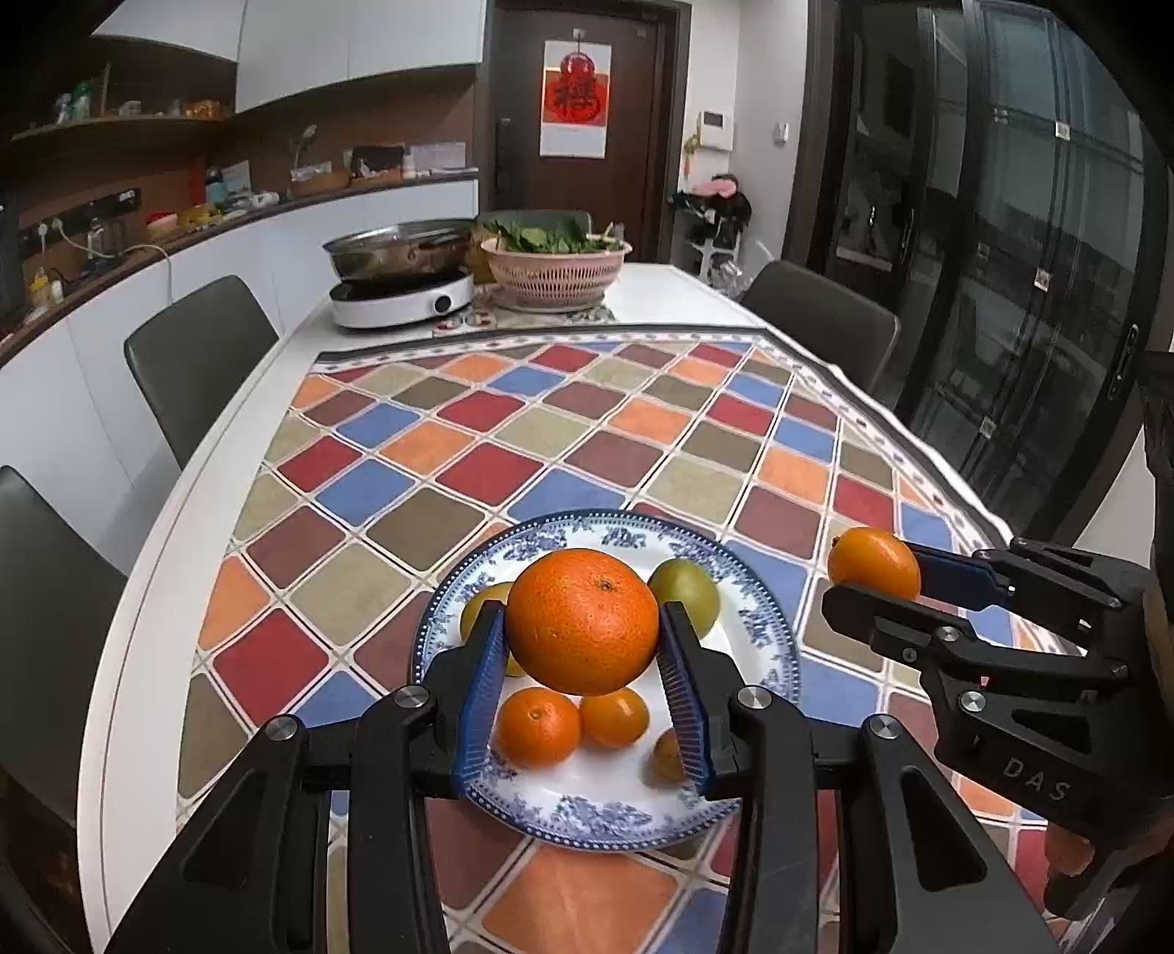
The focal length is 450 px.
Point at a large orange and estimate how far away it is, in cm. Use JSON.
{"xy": [580, 617], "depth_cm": 9.8}
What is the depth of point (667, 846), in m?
0.164
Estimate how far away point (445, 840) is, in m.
0.161
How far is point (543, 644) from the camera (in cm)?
9.6
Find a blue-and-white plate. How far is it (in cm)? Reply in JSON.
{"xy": [596, 803], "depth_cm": 17.5}
